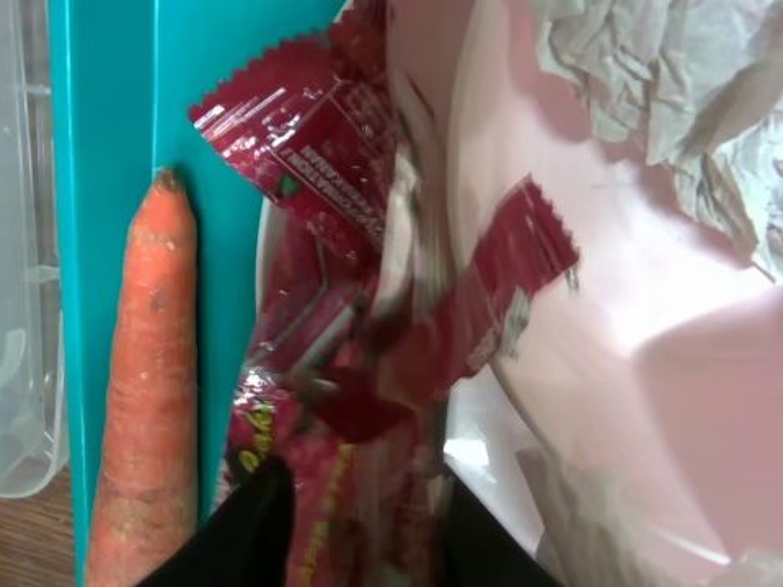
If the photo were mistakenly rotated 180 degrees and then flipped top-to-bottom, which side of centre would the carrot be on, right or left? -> right
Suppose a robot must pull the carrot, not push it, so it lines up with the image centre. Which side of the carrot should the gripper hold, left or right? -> right
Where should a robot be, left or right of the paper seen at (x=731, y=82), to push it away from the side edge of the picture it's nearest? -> right
